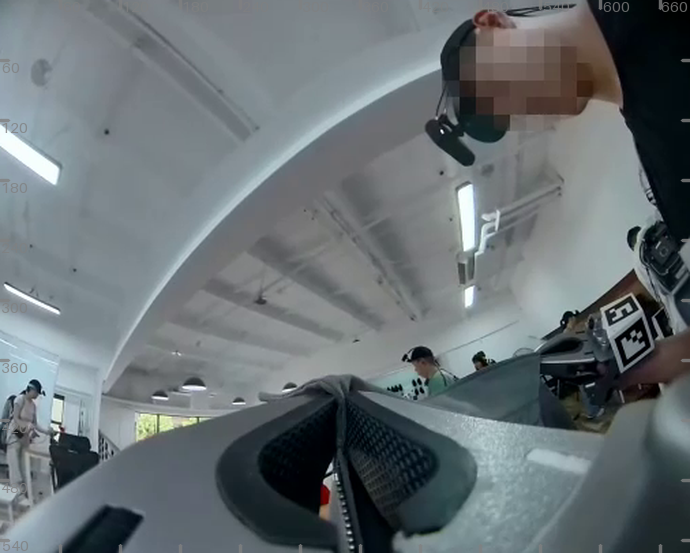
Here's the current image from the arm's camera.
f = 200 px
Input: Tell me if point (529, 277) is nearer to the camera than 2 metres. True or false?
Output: false
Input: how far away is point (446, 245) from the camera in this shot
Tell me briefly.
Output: Maybe 3.57 metres.
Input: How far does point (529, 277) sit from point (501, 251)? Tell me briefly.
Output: 1.15 metres
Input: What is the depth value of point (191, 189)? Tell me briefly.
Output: Somewhere near 1.88 metres.
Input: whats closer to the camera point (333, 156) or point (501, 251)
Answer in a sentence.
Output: That would be point (333, 156).
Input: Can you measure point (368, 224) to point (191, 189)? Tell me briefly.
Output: About 2.26 metres apart.
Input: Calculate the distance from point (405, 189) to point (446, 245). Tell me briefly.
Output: Somewhere around 1.61 metres.
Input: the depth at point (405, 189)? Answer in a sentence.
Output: It's about 2.52 metres away.
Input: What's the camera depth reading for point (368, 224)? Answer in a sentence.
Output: It's 2.85 metres away.
